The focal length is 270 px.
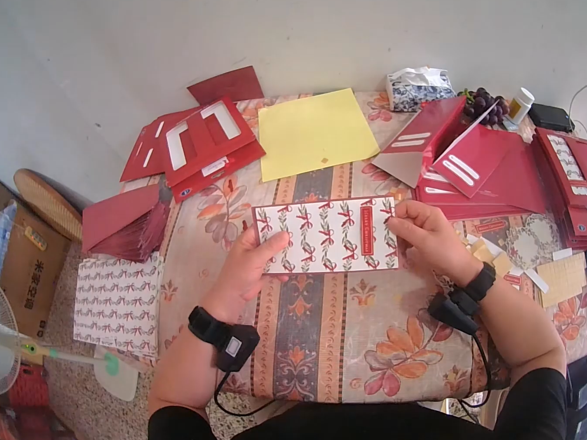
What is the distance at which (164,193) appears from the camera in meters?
0.511

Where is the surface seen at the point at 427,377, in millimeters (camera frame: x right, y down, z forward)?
(176, 215, 282)

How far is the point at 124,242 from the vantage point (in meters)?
0.379

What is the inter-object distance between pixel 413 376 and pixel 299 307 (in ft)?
0.618

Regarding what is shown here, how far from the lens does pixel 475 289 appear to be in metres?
0.255

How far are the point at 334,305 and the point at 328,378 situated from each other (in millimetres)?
103

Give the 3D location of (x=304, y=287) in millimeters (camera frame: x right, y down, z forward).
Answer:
(15, 95, 374)

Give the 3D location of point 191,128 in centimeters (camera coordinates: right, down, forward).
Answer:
(-23.1, -20.3, 55.0)

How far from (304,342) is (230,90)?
1.780ft

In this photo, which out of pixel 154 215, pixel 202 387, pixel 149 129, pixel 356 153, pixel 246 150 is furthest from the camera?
pixel 149 129

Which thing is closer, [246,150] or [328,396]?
[328,396]

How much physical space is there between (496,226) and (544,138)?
0.236 metres

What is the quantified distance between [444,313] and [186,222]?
434 mm

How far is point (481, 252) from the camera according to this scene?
328 millimetres

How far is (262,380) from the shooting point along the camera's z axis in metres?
0.326

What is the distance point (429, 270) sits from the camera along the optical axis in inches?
13.34

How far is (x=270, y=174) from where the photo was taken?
1.536 feet

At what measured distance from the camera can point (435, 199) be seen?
375 mm

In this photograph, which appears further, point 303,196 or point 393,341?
point 303,196

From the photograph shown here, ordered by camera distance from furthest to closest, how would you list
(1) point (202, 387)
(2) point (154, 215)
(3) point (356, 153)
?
(3) point (356, 153), (2) point (154, 215), (1) point (202, 387)

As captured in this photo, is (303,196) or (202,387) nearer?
(202,387)

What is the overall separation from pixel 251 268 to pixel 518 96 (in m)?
0.628

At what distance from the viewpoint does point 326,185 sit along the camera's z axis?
1.443 ft
